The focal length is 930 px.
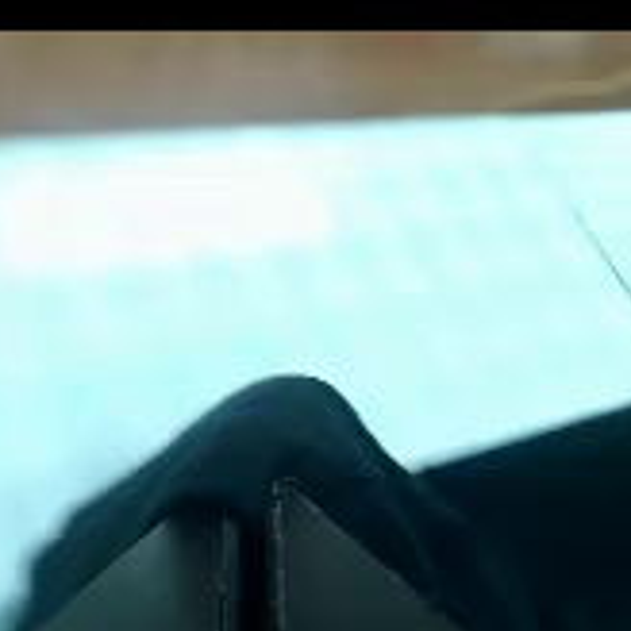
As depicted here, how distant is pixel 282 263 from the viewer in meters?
0.80

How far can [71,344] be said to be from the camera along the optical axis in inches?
25.98

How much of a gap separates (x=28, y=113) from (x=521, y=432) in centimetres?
49.7

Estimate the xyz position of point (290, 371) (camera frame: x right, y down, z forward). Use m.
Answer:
(-0.020, 0.044, 0.735)

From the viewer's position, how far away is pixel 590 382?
88.8 cm

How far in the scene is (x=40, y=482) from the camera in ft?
1.93

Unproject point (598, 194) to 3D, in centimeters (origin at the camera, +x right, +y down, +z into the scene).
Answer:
(31.9, -13.6, 107.3)

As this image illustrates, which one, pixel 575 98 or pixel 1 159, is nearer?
pixel 1 159

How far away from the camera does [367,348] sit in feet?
2.58

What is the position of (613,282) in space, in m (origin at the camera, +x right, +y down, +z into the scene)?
(0.313, -0.034, 0.994)

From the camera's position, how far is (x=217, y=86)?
2.856 feet

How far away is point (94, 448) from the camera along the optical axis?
61.9 cm

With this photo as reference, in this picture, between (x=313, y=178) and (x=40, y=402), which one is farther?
(x=313, y=178)

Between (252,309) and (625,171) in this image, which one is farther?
(625,171)

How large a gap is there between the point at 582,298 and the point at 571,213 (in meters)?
0.12

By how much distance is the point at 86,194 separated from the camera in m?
0.75

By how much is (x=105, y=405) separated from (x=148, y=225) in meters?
0.18

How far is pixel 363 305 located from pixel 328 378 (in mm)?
93

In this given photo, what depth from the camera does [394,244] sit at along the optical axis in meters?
0.88

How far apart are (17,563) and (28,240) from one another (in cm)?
25.7

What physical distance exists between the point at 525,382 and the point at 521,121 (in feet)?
1.23
